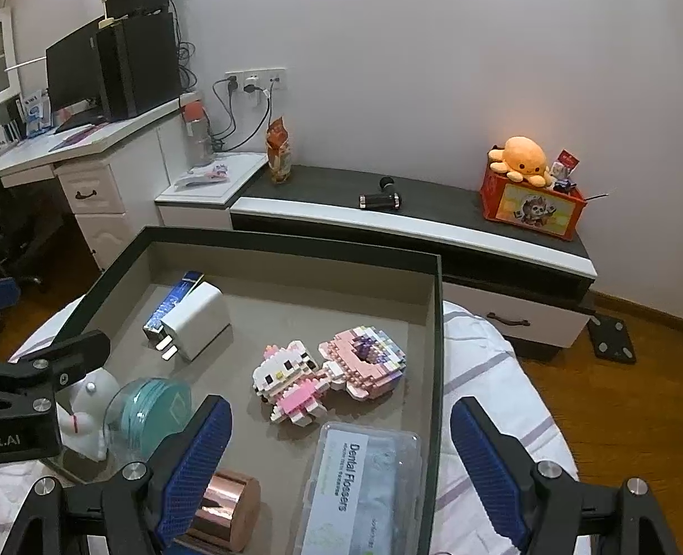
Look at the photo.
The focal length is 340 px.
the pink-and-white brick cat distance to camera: 0.208 m.
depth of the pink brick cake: 0.227 m.
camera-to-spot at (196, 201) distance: 1.024 m.
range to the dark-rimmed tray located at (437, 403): 0.175 m.
